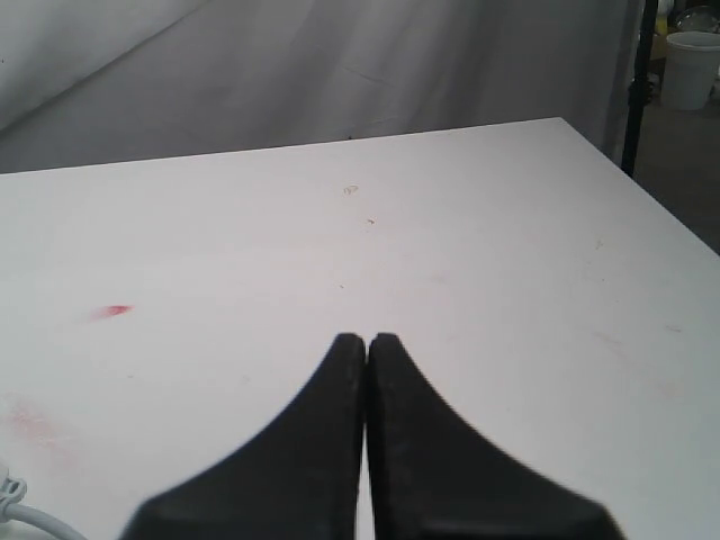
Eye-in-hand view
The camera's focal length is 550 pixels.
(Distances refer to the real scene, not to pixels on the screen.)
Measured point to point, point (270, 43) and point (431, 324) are 631 mm apart.
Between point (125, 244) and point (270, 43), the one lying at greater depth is point (270, 43).
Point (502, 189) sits 559 mm from the camera.
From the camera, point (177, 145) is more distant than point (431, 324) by 535 mm.
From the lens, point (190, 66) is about 868 mm away.
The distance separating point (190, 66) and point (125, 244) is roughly 457 mm.
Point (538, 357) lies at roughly 367 mm from the camera.
